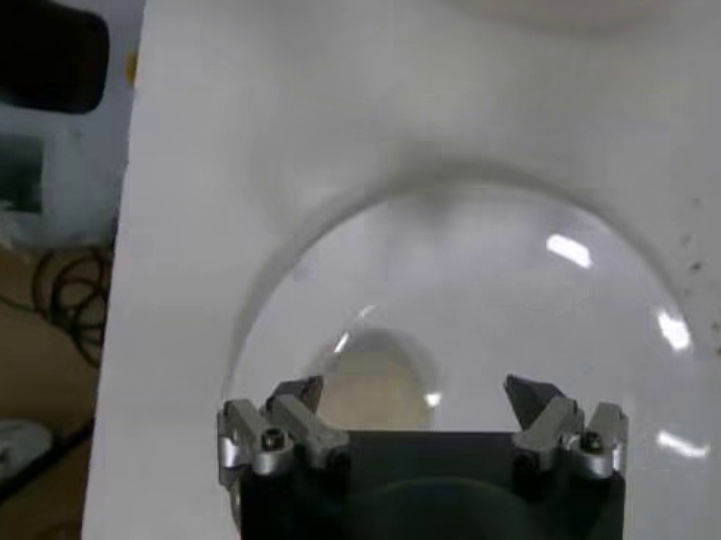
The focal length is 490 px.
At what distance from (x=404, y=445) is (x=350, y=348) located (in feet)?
0.532

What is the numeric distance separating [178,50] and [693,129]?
1.233ft

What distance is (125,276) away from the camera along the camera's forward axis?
12.92 inches

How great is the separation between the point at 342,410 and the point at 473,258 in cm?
13.0

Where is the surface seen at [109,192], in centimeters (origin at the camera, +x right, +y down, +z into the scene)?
(-41.8, -12.9, 84.3)

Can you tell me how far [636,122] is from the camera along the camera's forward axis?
34.7 cm

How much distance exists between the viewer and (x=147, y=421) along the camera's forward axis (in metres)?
0.323

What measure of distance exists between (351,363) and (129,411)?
147mm

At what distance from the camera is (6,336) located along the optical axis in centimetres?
104.7

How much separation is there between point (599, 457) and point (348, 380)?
177 millimetres

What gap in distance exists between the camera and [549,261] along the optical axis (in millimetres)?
323

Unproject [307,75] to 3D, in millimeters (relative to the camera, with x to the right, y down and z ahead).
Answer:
(-36, -134, 339)

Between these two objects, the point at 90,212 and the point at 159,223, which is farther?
the point at 90,212

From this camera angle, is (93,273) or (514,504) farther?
(93,273)

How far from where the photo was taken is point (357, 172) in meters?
0.337

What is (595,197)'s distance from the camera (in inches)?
13.52

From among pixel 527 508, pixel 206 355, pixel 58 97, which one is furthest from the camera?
pixel 58 97

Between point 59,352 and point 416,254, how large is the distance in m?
1.009

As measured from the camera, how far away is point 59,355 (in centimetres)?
105.6

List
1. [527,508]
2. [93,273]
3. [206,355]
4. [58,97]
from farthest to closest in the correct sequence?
[93,273] > [58,97] > [206,355] > [527,508]

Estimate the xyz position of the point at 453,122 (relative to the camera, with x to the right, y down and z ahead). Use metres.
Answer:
(0.066, -0.104, 0.341)

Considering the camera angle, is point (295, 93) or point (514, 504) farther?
point (295, 93)

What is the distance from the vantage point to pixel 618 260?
317 millimetres
